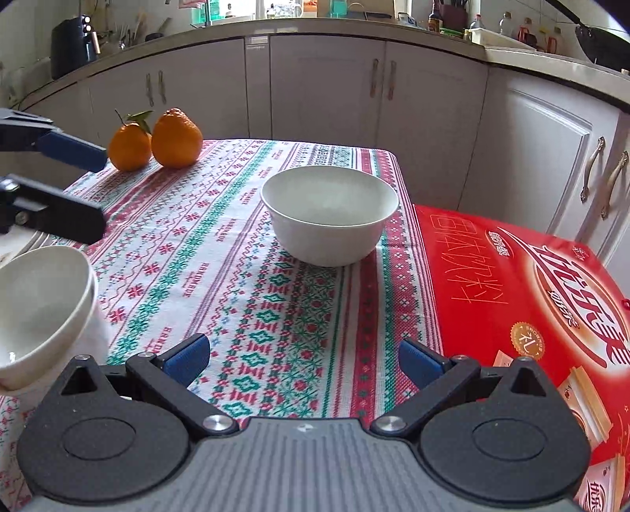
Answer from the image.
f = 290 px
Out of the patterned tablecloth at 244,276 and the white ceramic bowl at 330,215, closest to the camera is the patterned tablecloth.
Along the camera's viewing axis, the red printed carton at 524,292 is 0.231 m out.
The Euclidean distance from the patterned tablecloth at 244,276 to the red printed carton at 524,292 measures 0.266 m.
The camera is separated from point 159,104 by 0.909 m.
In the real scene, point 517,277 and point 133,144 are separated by 0.550 m, point to point.
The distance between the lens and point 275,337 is 0.188 m.
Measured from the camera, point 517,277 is 0.246 m away.
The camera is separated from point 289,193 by 0.258 m.
